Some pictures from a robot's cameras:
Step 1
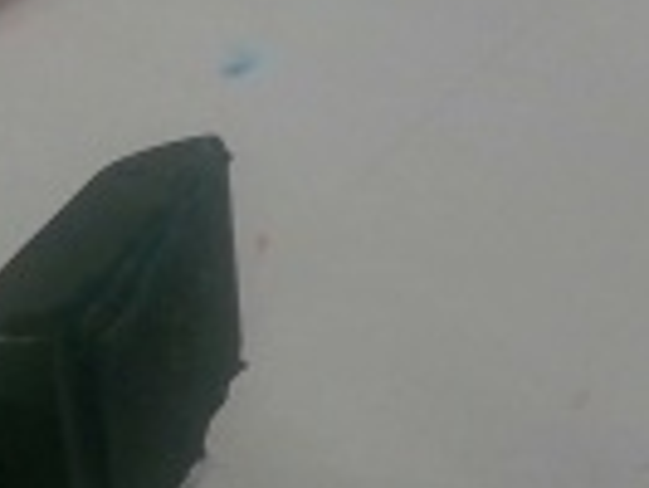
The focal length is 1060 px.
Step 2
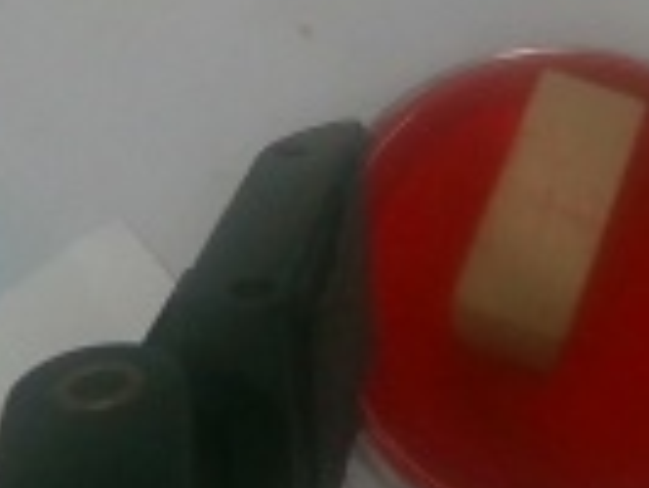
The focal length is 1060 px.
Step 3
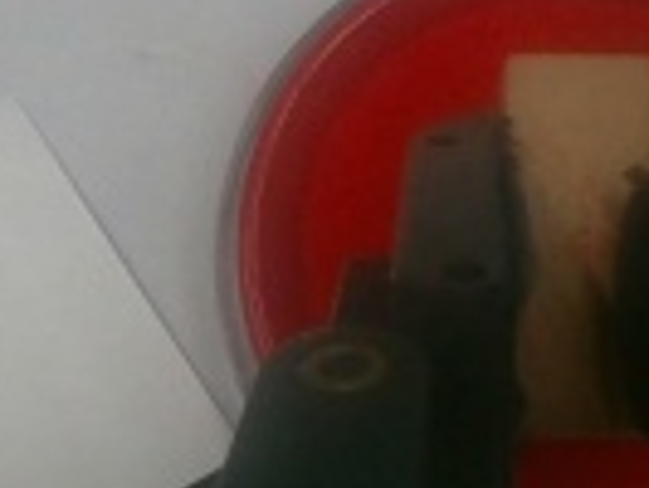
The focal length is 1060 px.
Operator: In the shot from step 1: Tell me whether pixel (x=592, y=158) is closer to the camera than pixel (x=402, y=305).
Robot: No.
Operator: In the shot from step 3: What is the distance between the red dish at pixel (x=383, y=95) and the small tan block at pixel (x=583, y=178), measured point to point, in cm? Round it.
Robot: Straight line: 4 centimetres.
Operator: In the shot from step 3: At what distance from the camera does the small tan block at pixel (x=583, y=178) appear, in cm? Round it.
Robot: The depth is 9 centimetres.
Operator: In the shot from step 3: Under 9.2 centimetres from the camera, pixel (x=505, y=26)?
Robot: No.
